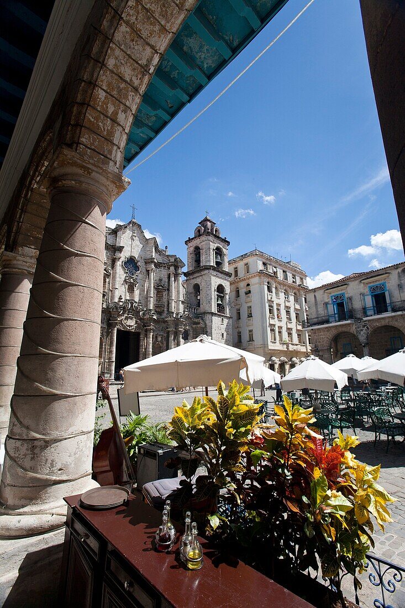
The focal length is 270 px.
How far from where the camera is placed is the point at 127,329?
24.1 metres

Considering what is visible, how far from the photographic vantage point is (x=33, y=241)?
489cm

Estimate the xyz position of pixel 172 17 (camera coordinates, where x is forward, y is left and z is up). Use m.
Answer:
(2.77, 0.31, 2.93)

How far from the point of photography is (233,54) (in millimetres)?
3719

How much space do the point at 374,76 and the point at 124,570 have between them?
2.20 m

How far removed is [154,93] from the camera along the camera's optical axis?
421 centimetres

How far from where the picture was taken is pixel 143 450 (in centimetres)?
385

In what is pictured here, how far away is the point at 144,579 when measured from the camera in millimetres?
1196

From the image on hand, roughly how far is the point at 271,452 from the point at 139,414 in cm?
443

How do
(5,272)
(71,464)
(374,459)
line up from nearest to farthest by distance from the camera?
1. (71,464)
2. (5,272)
3. (374,459)

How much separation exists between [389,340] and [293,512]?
2797 cm

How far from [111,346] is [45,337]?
842 inches

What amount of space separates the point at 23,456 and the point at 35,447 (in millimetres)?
119

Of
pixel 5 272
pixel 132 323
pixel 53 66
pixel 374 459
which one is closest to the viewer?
pixel 53 66

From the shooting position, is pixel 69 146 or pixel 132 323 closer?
pixel 69 146

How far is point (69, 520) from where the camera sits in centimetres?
183

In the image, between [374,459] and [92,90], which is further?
[374,459]

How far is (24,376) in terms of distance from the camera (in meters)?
2.37

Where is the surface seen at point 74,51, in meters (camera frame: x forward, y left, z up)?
(3.40, 1.61, 3.18)

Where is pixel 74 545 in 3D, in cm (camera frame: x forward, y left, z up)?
(172, 81, -153)

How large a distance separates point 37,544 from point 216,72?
5.70 meters

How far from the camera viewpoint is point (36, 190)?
445 cm

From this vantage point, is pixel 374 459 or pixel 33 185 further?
pixel 374 459
